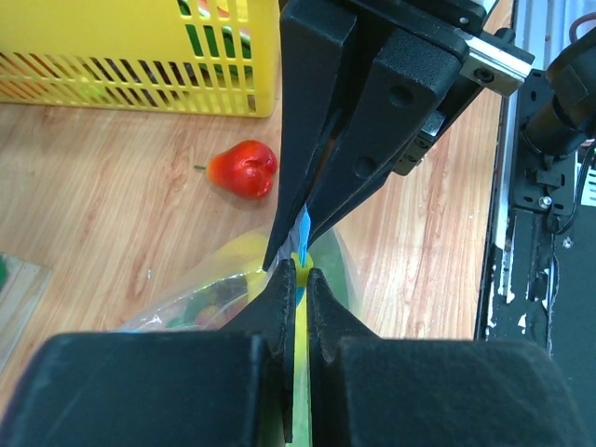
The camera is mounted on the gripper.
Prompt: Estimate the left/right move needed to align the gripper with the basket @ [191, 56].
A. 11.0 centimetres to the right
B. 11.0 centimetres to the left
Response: B

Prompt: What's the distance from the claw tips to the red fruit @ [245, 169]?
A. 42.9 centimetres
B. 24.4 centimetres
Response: B

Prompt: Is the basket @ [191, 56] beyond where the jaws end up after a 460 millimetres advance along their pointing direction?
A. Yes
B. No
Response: B

